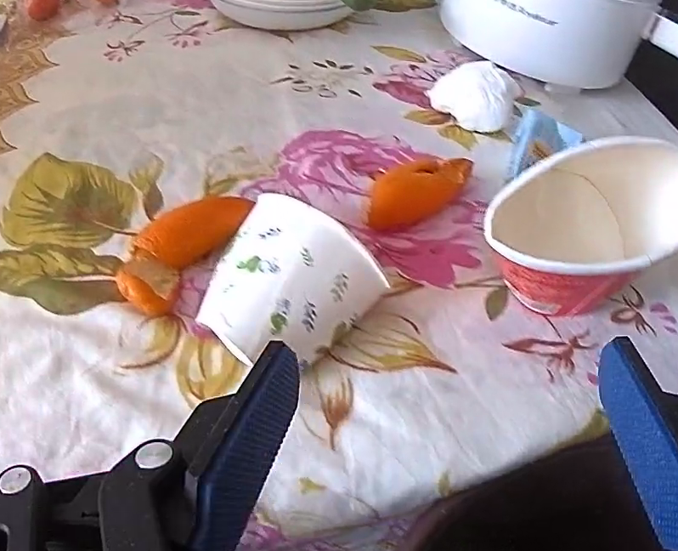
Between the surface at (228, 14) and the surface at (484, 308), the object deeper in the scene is the surface at (228, 14).
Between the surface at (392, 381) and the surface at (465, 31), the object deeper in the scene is the surface at (465, 31).
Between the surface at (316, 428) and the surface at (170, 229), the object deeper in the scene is the surface at (170, 229).
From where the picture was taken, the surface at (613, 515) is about 32 cm away.
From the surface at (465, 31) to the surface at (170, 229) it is 35 cm.
